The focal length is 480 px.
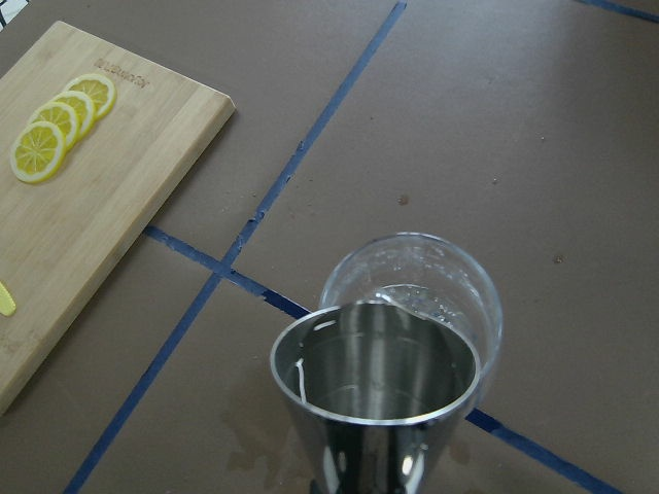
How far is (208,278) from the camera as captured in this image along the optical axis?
397 millimetres

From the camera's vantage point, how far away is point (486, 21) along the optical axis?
0.456 metres

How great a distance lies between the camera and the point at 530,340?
0.346 meters

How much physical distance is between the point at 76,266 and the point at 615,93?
48.0 centimetres

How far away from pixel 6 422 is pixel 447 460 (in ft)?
1.110

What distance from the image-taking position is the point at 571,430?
322mm

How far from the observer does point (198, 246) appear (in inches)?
16.10

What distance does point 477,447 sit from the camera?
32.6 centimetres

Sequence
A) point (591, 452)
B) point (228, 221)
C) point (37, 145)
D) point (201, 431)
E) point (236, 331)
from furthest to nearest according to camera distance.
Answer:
point (37, 145), point (228, 221), point (236, 331), point (201, 431), point (591, 452)

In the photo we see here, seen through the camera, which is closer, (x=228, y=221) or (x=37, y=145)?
(x=228, y=221)

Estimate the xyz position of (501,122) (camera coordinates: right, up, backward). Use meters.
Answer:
(0.149, 0.110, -0.414)

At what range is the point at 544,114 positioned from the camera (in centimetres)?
41.1

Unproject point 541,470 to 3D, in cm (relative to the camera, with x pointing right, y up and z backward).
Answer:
(13.9, -14.6, -31.6)

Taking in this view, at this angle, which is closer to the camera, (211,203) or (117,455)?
(117,455)

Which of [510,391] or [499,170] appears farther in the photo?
[499,170]

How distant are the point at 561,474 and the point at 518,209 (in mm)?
194

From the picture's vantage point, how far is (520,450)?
0.321 metres

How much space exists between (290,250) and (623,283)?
254 mm

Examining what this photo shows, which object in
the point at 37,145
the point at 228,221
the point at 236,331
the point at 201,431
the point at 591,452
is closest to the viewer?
the point at 591,452

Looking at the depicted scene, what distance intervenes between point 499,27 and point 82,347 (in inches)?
18.40

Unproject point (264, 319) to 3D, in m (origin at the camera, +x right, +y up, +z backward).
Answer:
(-0.052, -0.055, -0.378)

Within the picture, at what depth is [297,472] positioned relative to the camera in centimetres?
33.5

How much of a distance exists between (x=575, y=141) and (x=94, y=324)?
42.7cm
